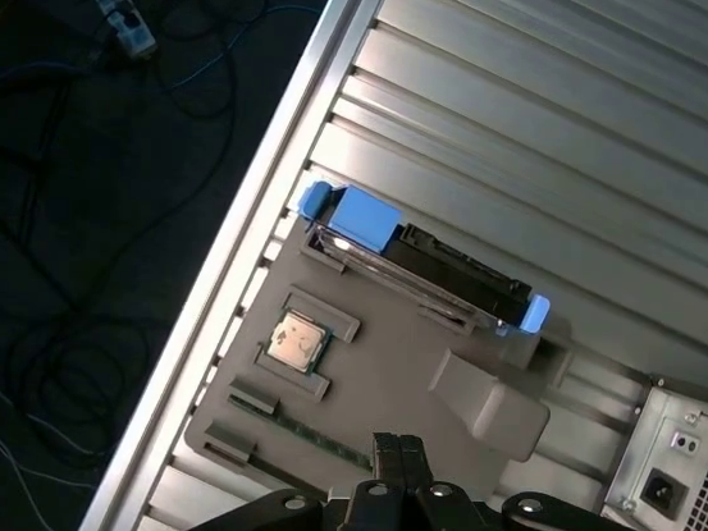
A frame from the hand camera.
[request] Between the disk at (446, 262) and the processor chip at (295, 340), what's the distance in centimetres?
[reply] 16.4
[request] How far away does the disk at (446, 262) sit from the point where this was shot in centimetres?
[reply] 22.0
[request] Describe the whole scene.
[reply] A grey holder plate sits on a ribbed metal table, carrying a square processor chip, a thin green circuit stick and a black and metal part with blue ends. A black gripper reaches in from the bottom edge, and part of a metal unit with a power socket shows at the lower right. Beyond the table's edge, cables lie on a dark floor.
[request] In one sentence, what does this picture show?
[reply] It shows a robot gripper over a ribbed metal table where computer parts rest in a grey holder.
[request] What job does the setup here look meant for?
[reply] It looks set up for a robot to handle or assemble computer parts.
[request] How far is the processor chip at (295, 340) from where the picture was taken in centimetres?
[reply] 35.2
